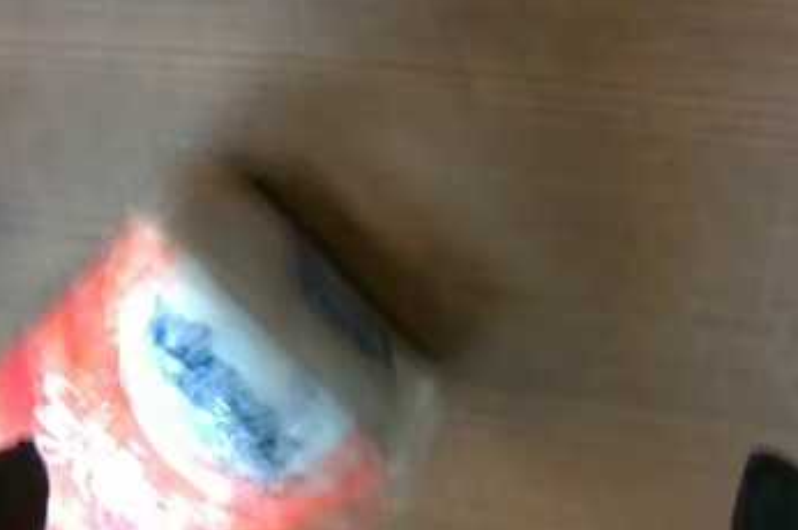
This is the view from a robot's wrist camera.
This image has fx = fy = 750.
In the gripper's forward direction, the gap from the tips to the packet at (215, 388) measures 0.013 m.
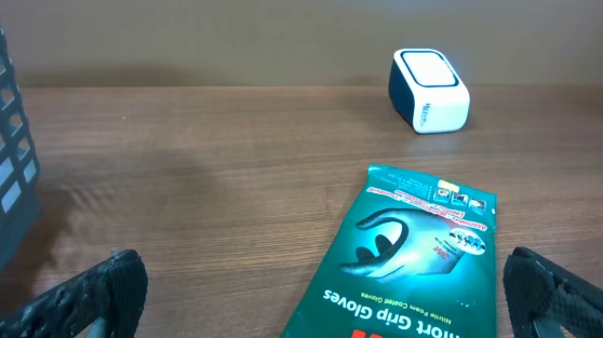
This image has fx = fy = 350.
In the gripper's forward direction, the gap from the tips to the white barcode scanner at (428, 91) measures 0.392 m.
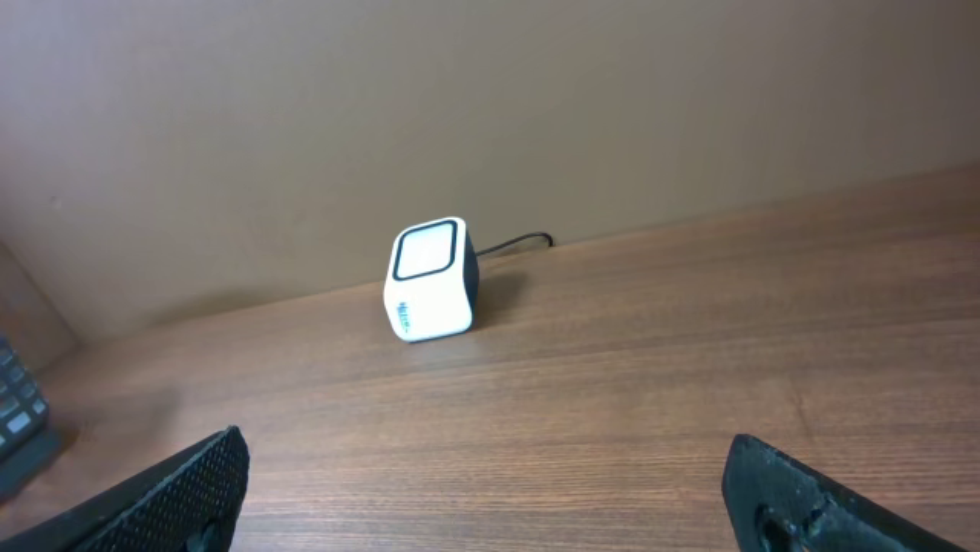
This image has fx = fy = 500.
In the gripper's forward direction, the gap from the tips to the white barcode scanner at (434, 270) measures 0.397 m.
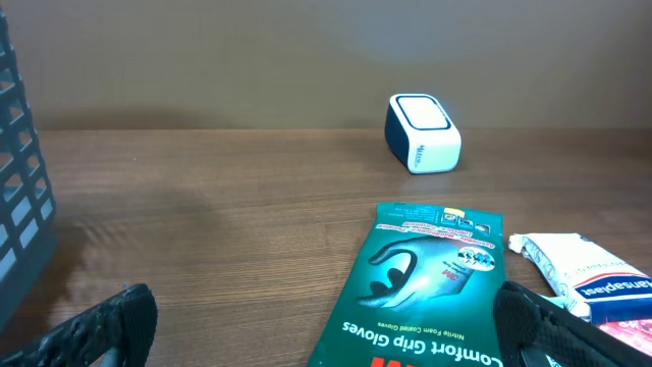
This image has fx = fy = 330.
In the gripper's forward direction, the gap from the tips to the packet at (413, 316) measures 0.116 m.
